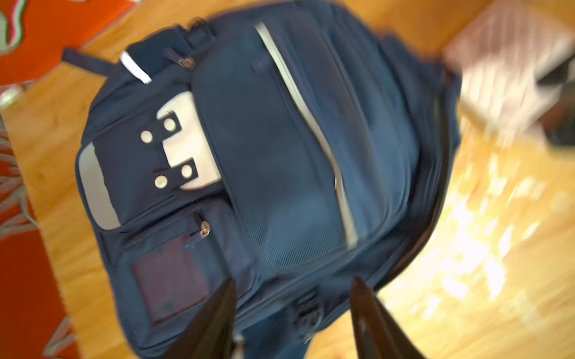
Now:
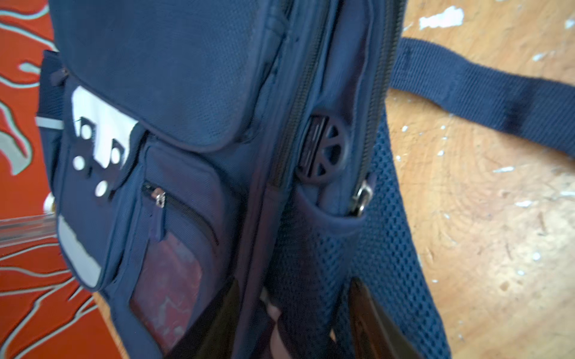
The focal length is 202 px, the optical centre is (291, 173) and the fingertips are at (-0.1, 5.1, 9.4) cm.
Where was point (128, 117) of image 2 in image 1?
[217, 169]
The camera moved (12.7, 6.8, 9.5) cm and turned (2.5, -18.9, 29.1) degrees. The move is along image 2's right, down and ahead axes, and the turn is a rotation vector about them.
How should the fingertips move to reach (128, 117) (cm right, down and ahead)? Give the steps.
Match in image 1: (217, 169)
Lens distortion: small
Corrected for the turn = (217, 169) rotated by (-2.5, 18.9, -29.1) degrees = (293, 196)
Disparity in x = 293 - 128 = 165 px
Pixels from centre = 293 - 291 = 2 px
Depth = (focal length × move right - pixels from centre × move ahead) / disparity = (202 × 12.7 - 2 × 9.5) / 165 = (2565.4 - 19) / 165 = 2546.4 / 165 = 15.4 cm
Right of the camera ≈ -12.5 cm
Down from the camera ≈ -4.0 cm
Offset = (right, down, depth) - fingertips = (-12.5, -4.0, 15.4) - (-0.1, 5.1, 9.4) = (-12.4, -9.1, 6.0) cm
Between the fingers? no
